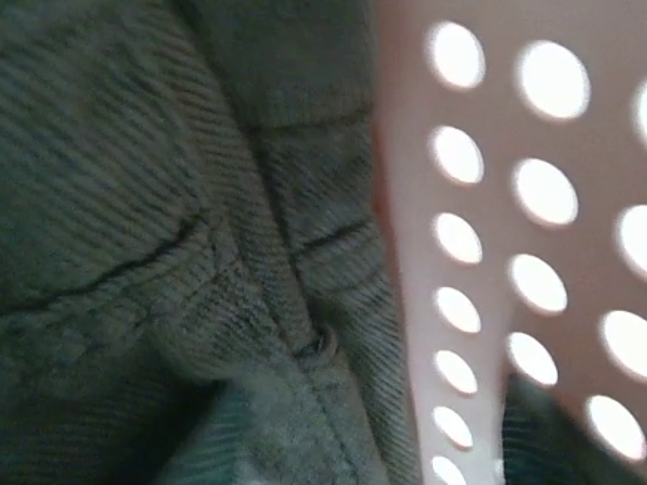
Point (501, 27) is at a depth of 6.5 cm.
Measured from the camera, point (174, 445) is 7.3 cm away.
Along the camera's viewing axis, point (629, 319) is 6.8 cm out.
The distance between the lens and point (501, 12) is 6.4 cm.
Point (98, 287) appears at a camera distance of 7.7 cm.
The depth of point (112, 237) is 7.4 cm.
